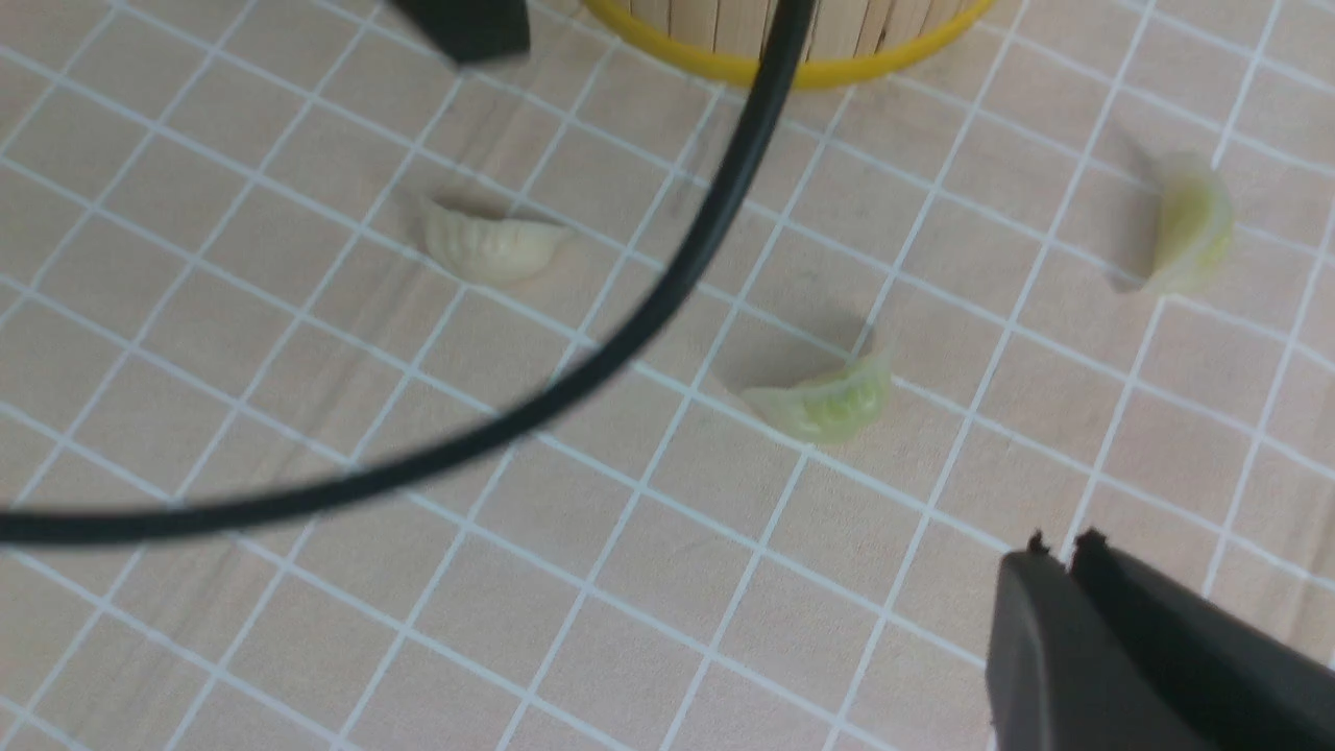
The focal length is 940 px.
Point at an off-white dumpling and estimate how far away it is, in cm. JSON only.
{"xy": [493, 253], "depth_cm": 37.6}
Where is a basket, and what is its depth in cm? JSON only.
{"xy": [873, 34], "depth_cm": 37.6}
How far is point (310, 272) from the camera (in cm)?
37.3
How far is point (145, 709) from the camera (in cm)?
32.3
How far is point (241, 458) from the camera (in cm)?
35.0
